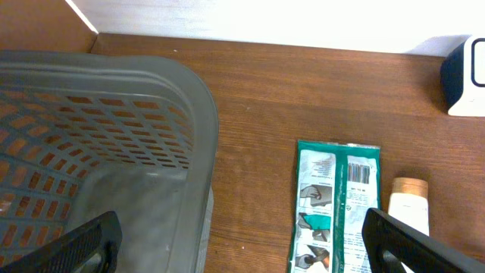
Q: Compared with panning right, does panning the camera left carry less or more chance of the grey plastic basket at (108, 117) blocking the middle of the view?
A: more
Q: If someone looks at a mirrored copy of this photo, which side, right or left, should they search for the grey plastic basket at (108, 117)?
A: right
